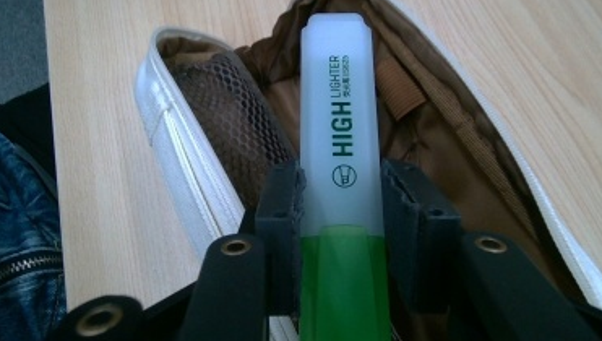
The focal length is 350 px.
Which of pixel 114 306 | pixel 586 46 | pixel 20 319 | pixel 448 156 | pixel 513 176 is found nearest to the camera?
pixel 114 306

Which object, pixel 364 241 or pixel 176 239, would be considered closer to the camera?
pixel 364 241

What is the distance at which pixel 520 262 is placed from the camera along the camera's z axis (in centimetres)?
6.2

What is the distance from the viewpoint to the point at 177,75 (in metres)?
0.166

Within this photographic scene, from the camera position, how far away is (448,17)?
0.265 m

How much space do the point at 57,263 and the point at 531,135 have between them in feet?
1.037

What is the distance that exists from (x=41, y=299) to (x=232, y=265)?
21.1cm

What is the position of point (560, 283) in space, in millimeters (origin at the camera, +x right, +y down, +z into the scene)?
(72, 31, 95)

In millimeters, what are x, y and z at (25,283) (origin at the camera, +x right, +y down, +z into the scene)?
(-161, 66, 211)

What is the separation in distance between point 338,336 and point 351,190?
3.2cm

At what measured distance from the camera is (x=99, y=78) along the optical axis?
0.796 feet

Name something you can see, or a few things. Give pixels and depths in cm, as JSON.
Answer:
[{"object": "green highlighter", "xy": [336, 130], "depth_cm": 9.0}]

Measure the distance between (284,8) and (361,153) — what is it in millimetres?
216

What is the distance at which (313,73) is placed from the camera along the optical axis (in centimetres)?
9.6

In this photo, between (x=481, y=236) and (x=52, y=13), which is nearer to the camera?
(x=481, y=236)

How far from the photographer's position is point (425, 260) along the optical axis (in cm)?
7.1

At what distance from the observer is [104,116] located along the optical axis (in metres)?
0.234

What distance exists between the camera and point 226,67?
169 millimetres
